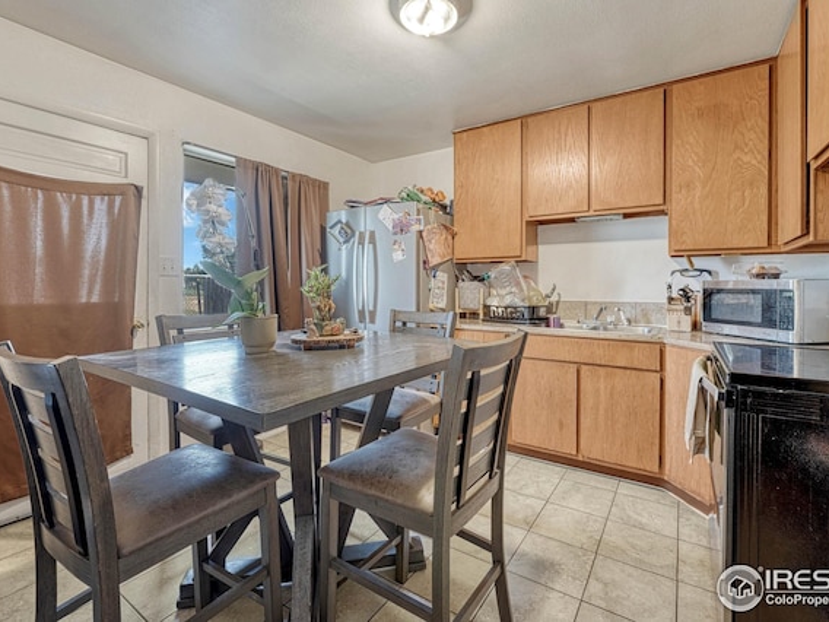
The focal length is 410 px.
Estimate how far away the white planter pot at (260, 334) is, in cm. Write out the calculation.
Endpoints: (257, 316), (257, 353)
True span ~ 14.0 cm
Apparent span = 353 - 316 = 37 px
Depth = focal length * true span / apparent span = 410 * 14.0 / 37 = 155.1 cm
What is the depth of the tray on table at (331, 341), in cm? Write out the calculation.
Endpoints: (290, 341), (363, 339)
True span ~ 29.2 cm
Apparent span = sqrt((363 - 290)**2 + (341 - 339)**2) = 73 px
Depth = focal length * true span / apparent span = 410 * 29.2 / 73 = 164.0 cm
